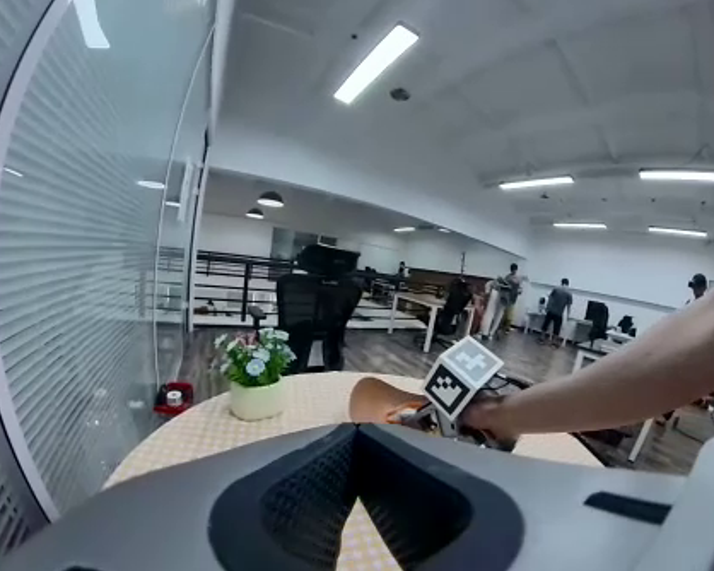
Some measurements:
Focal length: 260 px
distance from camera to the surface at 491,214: 5.44 meters
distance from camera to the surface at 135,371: 0.80 meters
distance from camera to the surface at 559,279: 5.09 meters
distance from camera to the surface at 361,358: 2.95 meters
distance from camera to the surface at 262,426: 0.47 meters
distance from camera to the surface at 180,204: 1.52 meters
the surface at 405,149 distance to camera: 4.18 meters
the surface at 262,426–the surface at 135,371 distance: 0.76 meters
